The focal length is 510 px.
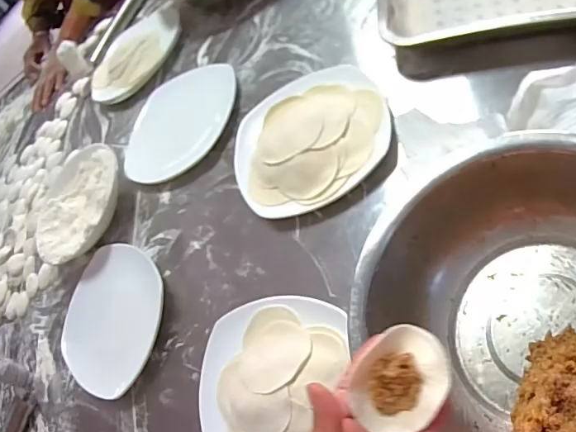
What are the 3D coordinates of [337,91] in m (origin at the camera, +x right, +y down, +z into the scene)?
(0.048, -0.141, 0.562)

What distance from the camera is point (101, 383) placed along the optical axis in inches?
22.15

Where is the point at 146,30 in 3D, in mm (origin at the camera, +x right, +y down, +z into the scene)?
(-260, -315, 802)

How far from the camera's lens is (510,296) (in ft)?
1.302

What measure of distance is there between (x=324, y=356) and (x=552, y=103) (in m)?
0.310

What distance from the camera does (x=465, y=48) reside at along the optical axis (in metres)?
0.522

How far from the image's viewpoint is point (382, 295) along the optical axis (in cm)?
38.3

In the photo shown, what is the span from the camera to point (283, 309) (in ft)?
1.595

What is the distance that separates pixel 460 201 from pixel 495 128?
0.366 feet

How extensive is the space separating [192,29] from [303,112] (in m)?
0.348

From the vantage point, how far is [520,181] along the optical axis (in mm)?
386

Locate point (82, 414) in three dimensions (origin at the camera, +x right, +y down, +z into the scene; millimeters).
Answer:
(-281, 226, 580)

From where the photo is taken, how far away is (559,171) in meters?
0.370

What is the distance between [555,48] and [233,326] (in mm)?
445

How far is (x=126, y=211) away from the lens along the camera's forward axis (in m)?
0.667

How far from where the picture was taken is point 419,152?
487mm

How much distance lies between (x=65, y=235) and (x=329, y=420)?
1.768ft

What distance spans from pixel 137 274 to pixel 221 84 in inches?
9.98
